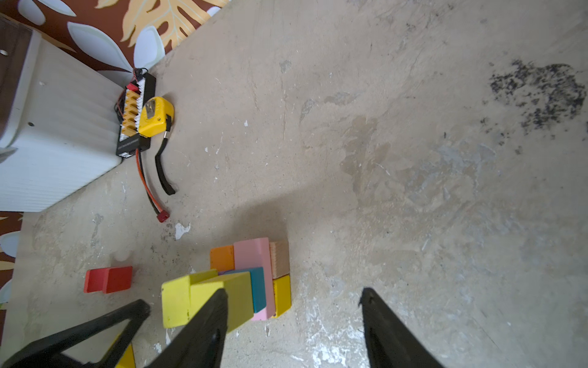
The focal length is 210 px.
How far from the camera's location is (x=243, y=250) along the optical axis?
0.603ft

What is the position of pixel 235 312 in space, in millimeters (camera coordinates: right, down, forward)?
(-37, 77, 132)

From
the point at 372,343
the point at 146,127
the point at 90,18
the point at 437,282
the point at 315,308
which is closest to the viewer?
the point at 372,343

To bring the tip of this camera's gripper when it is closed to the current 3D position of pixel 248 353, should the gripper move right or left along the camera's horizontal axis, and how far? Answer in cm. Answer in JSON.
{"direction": "left", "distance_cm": 4.4}

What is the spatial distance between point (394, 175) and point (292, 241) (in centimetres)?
11.5

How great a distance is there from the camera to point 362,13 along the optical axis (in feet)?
0.772

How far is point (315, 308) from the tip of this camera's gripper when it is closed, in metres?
0.117

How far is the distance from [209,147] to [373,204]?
0.751 feet

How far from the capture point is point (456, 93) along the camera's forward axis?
180 millimetres

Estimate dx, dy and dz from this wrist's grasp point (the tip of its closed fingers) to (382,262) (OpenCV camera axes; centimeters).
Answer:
(7.7, 1.3, 8.4)

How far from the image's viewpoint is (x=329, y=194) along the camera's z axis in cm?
20.9

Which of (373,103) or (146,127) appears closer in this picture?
(373,103)

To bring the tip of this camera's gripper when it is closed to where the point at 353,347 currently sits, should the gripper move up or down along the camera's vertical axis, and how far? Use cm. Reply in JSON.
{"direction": "down", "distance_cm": 7.9}

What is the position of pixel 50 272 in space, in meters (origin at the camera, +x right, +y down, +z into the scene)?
(-0.485, 0.167, 0.413)

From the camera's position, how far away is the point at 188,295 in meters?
0.143

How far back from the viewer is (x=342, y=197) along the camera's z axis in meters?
0.203

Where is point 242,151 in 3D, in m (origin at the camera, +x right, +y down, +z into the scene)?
(-0.065, -0.038, 0.268)

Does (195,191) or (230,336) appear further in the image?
(195,191)

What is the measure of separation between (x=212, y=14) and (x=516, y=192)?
0.498 m

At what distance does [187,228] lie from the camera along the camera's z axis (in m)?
0.281

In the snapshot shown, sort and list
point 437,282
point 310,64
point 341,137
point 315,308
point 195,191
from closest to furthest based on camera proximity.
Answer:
1. point 437,282
2. point 315,308
3. point 341,137
4. point 310,64
5. point 195,191

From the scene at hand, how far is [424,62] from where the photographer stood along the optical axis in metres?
0.196

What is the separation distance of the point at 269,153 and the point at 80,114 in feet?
1.088

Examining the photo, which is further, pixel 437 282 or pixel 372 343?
pixel 437 282

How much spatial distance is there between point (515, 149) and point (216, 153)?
0.996ft

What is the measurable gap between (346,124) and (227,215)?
17.2cm

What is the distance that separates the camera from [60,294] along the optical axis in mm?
383
